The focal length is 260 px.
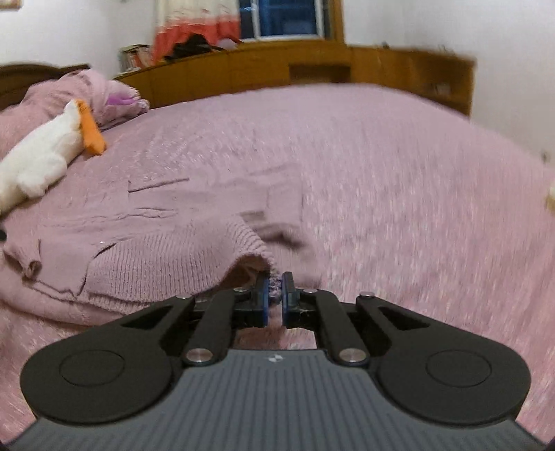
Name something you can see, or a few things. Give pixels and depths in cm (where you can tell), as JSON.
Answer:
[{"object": "bed", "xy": [381, 156], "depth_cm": 44.6}, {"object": "window", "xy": [284, 17]}, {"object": "wooden shelf-style surround", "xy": [312, 72], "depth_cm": 232.3}]

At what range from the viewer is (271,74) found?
216.0 cm

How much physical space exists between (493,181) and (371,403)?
481mm

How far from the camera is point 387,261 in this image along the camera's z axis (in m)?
0.23

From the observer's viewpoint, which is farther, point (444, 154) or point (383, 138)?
point (383, 138)

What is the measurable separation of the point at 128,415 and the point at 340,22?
320.6cm

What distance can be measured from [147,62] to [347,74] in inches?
81.26

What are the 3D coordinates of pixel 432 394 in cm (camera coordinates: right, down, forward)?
(3.2, 3.7, 3.7)

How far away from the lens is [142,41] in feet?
6.80

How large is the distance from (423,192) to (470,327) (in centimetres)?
22.0

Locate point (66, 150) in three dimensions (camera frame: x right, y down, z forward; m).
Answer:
(-0.698, -0.216, 0.624)

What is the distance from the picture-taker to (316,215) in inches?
11.87

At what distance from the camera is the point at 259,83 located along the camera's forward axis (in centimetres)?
219.0

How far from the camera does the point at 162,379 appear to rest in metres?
0.04

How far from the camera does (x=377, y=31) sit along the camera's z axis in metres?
2.31

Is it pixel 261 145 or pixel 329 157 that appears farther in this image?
pixel 261 145

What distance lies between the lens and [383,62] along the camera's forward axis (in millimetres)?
2039

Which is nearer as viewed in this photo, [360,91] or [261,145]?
[261,145]
